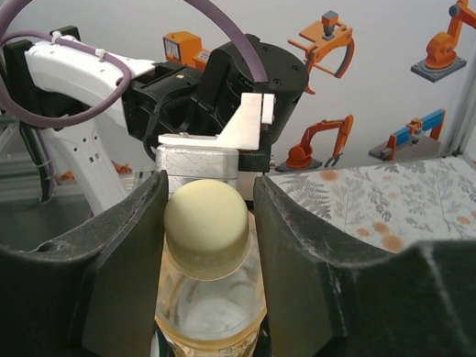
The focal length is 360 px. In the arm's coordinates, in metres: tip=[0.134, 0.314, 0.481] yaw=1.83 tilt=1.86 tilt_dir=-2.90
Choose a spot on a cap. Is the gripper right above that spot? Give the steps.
Cap: at (207, 215)
Spot straight below the gripper: below the picture
Offset right in the picture ≈ 0.000 m
Offset up in the picture ≈ -0.026 m (as if seen from straight overhead; perspective puts the point's pixel above the landing spot)
Picture right, in the arm's axes = (cos(yaw), sin(yaw)) = (cos(1.83), sin(1.83)) = (-0.256, 0.967)
Picture up, in the arm's axes = (-sin(yaw), cos(yaw)) = (-0.967, -0.256)
Move = offset right * picture right + offset up * picture up = 0.000 * (-0.256, 0.967) + (-0.026) * (-0.967, -0.256) = (0.025, 0.007) m
Goal = tip + move = (0.134, 0.314) + (0.025, 0.007) = (0.159, 0.321) m
Length of the move = sqrt(0.025^2 + 0.007^2) = 0.026 m
Lined up (within 0.02 m)? 0.026 >= 0.02, so no
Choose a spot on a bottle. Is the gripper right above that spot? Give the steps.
Bottle: at (211, 306)
Spot straight below the gripper: below the picture
Offset right in the picture ≈ -0.001 m
Offset up in the picture ≈ -0.033 m (as if seen from straight overhead; perspective puts the point's pixel above the landing spot)
Picture right, in the arm's axes = (cos(yaw), sin(yaw)) = (cos(1.83), sin(1.83)) = (-0.256, 0.967)
Picture up, in the arm's axes = (-sin(yaw), cos(yaw)) = (-0.967, -0.256)
Move = offset right * picture right + offset up * picture up = -0.001 * (-0.256, 0.967) + (-0.033) * (-0.967, -0.256) = (0.032, 0.007) m
Goal = tip + move = (0.134, 0.314) + (0.032, 0.007) = (0.166, 0.321) m
Length of the move = sqrt(0.032^2 + 0.007^2) = 0.033 m
Lined up (within 0.02 m)? 0.033 >= 0.02, so no
